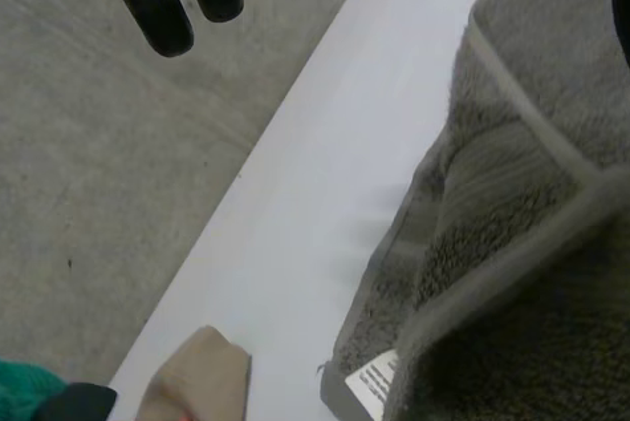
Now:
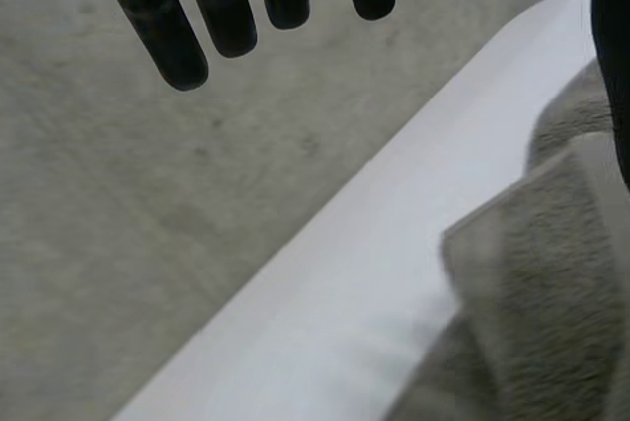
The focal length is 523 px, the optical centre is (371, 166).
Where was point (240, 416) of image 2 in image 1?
[319, 188]
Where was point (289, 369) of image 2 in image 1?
[353, 139]
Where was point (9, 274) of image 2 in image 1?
[44, 153]
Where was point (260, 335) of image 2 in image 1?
[307, 140]
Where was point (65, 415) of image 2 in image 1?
[139, 269]
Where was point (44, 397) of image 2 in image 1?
[115, 258]
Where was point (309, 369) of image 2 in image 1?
[374, 128]
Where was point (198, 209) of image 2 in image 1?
[202, 62]
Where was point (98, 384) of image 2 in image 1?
[160, 238]
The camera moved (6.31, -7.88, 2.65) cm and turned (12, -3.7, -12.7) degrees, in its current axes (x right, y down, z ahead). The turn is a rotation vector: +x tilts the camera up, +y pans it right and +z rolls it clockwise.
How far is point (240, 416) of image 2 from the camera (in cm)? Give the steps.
In image 1: (319, 188)
Lens distortion: small
Without the rotation = (319, 188) rotated by (-12, 3.7, 12.7) degrees = (336, 290)
Disparity in y = 290 - 416 = -126 px
Pixels from centre = 290 - 166 = 124 px
Depth = (focal length × move down - pixels from centre × move ahead) / disparity = (523 × (-7.88) - 124 × 2.65) / (-126) = (-4121.24 - 328.6) / (-126) = -4449.84 / (-126) = 35.3 cm
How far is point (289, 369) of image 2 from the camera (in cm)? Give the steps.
In image 1: (353, 139)
Lens distortion: small
Without the rotation = (353, 139) rotated by (-12, 3.7, 12.7) degrees = (381, 249)
Disparity in y = 249 - 369 = -120 px
Pixels from centre = 249 - 166 = 83 px
Depth = (focal length × move down - pixels from centre × move ahead) / disparity = (523 × (-7.88) - 83 × 2.65) / (-120) = (-4121.24 - 219.95) / (-120) = -4341.19 / (-120) = 36.2 cm
